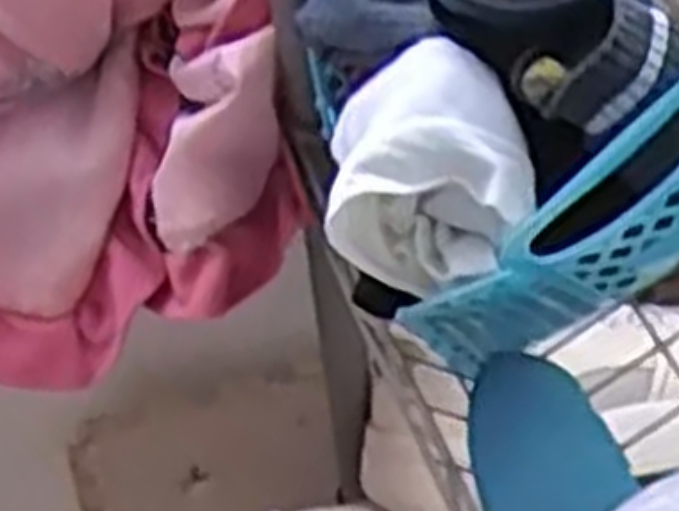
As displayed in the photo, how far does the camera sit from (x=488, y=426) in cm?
58.0

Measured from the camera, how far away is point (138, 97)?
2.182 feet

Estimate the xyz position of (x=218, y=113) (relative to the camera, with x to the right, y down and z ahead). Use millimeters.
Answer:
(-53, -62, 610)

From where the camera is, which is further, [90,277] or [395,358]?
[90,277]

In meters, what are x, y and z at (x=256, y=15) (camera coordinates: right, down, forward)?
(-0.037, -0.107, 0.618)

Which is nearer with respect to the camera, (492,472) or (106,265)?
(492,472)

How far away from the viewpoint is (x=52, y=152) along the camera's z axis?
65.4cm

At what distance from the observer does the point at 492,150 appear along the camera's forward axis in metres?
0.489

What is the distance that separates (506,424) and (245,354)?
440 mm

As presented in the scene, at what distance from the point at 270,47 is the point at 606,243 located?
0.193m

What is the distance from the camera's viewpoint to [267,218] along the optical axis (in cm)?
64.8

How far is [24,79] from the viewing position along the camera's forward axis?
0.656 meters

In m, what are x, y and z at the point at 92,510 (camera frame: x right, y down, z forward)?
(-0.197, 0.203, 1.122)

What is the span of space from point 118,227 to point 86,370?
7.1cm

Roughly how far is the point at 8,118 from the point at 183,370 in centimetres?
36.5

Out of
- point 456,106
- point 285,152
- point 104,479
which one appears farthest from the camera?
point 104,479

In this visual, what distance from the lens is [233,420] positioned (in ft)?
3.489

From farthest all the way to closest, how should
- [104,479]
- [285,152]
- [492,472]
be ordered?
[104,479]
[285,152]
[492,472]

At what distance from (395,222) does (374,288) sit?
0.044 meters

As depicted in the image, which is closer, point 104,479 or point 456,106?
point 456,106

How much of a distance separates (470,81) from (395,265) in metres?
0.072

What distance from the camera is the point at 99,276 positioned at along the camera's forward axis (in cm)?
67.1

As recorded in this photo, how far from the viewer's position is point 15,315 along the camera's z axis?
2.220 feet
